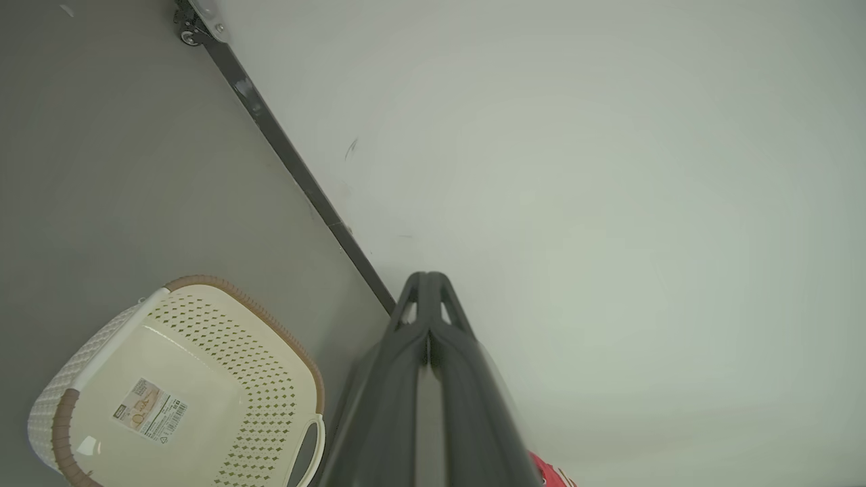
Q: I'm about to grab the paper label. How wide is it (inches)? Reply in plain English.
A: The span of the paper label from edge to edge is 3.2 inches.
